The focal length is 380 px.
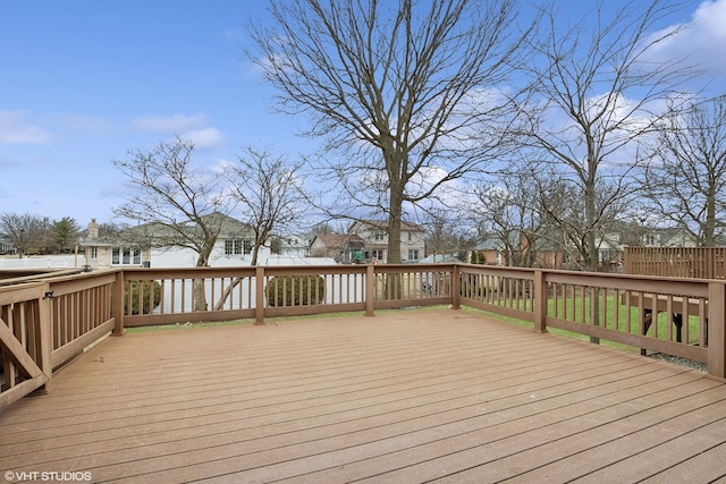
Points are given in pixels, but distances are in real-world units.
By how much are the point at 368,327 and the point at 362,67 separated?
6200mm

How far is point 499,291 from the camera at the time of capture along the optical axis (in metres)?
5.34

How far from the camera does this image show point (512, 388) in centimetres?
279

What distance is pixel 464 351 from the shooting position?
12.5ft

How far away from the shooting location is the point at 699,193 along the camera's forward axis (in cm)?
930

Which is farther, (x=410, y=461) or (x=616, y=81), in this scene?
(x=616, y=81)

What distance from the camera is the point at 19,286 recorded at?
95.0 inches

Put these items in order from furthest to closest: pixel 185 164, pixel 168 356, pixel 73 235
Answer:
pixel 73 235
pixel 185 164
pixel 168 356

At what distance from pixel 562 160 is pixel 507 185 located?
1.99 metres

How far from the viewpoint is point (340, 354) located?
12.3 ft

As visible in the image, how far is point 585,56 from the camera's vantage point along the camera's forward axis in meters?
7.48

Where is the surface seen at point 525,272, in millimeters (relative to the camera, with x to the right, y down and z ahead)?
(2155, 405, 4965)

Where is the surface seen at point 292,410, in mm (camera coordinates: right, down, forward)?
(-451, 1075, 2385)

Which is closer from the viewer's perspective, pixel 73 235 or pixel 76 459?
pixel 76 459

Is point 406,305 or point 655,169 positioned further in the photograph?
point 655,169

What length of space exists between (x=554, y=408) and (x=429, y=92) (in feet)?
25.2

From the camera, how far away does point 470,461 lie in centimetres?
179

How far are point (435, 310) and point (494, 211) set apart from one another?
536 centimetres

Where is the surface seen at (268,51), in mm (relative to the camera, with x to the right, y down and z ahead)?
(-2180, -4387, 8633)

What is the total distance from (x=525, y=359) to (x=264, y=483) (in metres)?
2.73

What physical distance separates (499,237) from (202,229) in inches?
402

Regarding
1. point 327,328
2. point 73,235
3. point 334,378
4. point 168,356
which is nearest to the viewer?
point 334,378

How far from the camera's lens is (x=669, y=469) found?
5.67 ft
